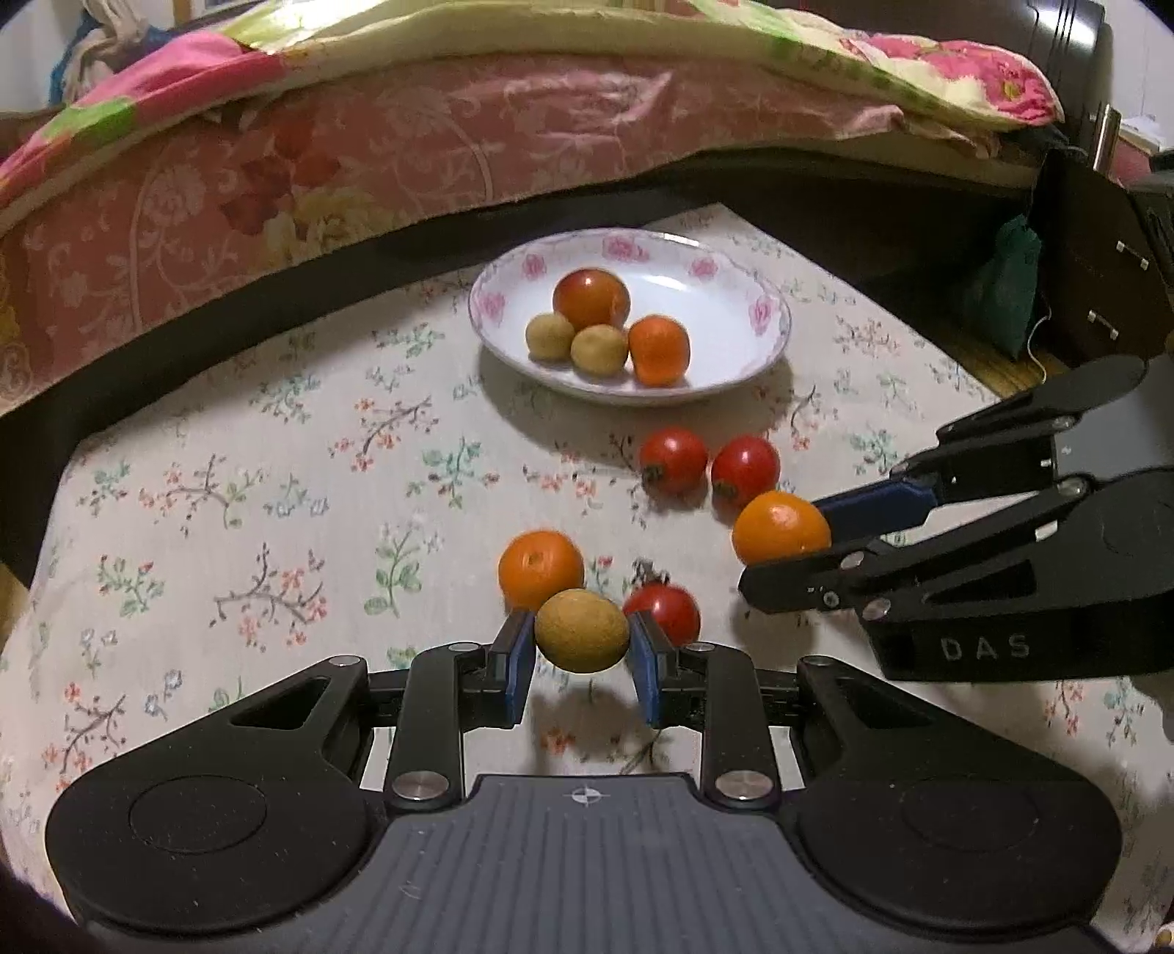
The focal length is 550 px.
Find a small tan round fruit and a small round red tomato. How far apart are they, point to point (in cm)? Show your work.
Small tan round fruit: at (580, 630), depth ≈ 14.3 cm
Small round red tomato: at (674, 610), depth ≈ 17.8 cm
Offset in the image plane ≈ 3.0 cm
Depth offset = 17.8 - 14.3 = 3.5 cm
Total distance = √(offset in the image plane² + depth offset²) = √(3.0² + 3.5²) = 4.6 cm
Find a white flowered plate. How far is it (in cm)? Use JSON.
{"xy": [735, 316], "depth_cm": 31.9}
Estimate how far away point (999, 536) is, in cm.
9.9
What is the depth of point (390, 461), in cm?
25.1
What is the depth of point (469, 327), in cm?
32.3
